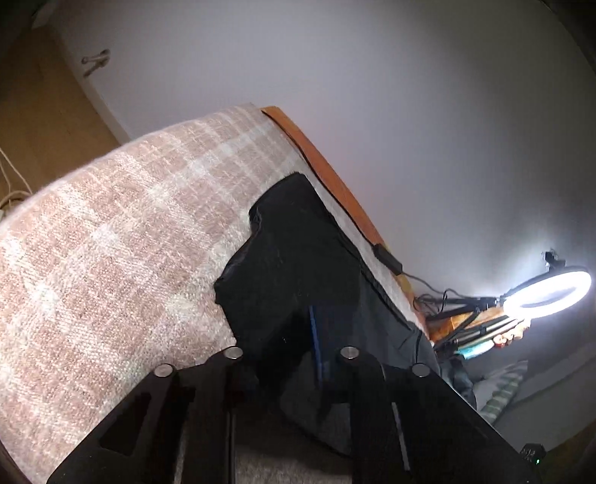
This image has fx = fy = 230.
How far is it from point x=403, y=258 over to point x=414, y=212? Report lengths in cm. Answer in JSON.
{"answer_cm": 9.4}
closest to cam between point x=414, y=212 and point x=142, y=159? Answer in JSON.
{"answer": "point x=142, y=159"}
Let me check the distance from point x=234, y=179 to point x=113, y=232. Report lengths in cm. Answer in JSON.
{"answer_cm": 8.7}
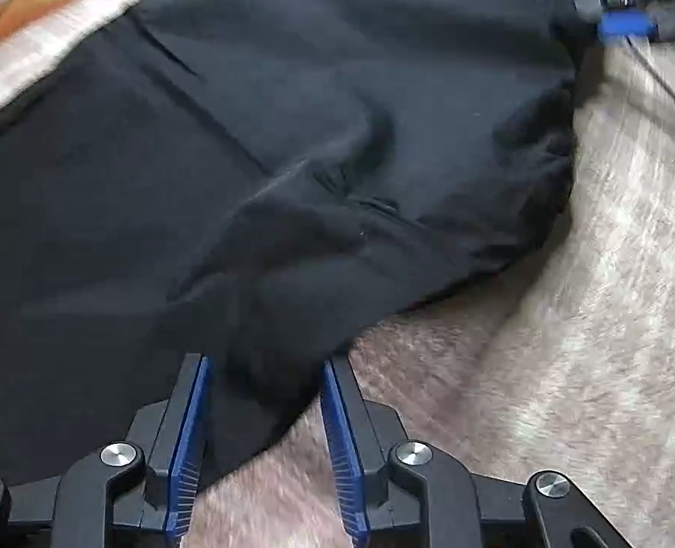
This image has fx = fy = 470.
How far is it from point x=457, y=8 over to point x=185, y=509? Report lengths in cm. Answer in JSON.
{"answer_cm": 25.5}
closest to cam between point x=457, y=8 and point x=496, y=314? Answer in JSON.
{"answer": "point x=496, y=314"}
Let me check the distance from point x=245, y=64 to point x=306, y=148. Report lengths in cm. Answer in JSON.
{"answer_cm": 6.8}
